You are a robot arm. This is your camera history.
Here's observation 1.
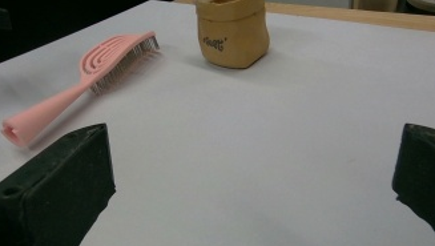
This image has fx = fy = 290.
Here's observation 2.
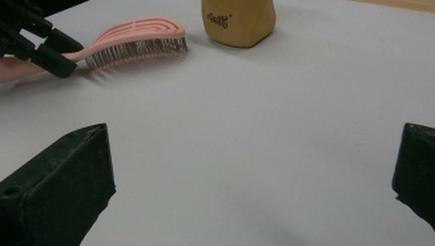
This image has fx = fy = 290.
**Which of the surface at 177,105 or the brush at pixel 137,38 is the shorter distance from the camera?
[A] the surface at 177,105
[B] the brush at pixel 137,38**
[A]

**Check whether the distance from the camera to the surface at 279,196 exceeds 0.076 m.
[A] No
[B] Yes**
[B]

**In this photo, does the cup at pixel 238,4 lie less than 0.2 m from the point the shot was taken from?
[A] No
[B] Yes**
[A]

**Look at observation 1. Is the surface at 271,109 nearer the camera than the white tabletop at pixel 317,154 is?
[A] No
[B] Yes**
[A]

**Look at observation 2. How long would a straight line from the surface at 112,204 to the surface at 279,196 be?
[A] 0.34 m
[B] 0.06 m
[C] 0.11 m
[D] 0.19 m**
[C]

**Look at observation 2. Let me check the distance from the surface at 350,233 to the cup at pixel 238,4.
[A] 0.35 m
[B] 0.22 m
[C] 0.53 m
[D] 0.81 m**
[B]

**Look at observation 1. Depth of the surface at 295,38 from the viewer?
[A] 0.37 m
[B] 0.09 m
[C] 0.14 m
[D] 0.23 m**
[A]

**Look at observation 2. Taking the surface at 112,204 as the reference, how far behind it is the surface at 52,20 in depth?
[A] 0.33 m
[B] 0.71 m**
[A]

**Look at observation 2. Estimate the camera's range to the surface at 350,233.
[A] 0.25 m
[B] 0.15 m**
[B]

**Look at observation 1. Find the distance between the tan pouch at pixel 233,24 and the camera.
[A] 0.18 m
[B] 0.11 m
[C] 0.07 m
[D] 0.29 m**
[D]

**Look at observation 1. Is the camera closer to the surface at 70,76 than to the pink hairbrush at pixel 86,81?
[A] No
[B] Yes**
[A]

